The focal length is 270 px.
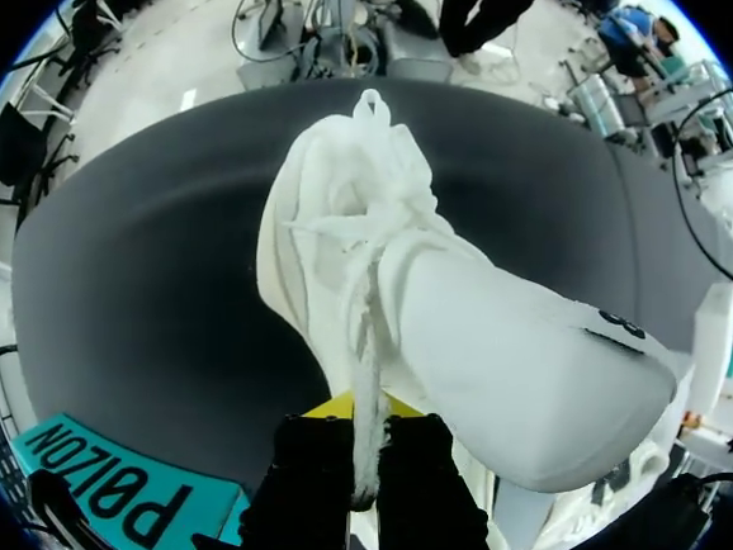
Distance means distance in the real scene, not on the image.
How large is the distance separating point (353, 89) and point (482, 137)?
0.137m

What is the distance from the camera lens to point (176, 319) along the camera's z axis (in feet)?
0.654

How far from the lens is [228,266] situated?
20.5 centimetres

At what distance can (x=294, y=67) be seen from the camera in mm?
723

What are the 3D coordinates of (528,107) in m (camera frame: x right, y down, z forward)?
(0.196, -0.209, 0.235)

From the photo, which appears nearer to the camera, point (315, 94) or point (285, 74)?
point (315, 94)

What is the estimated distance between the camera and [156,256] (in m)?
0.200

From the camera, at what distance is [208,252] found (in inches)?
8.03

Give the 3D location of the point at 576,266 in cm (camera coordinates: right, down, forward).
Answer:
(23.1, -1.3, 22.9)

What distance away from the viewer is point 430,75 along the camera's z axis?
2.535ft

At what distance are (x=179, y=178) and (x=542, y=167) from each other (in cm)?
37.6

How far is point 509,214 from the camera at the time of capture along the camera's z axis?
0.735 ft

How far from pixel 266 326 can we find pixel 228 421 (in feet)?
0.346

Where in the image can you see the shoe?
[467, 307]

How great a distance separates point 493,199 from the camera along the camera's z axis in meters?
0.223

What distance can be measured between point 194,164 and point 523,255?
328mm

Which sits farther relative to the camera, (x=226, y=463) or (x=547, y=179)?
(x=547, y=179)
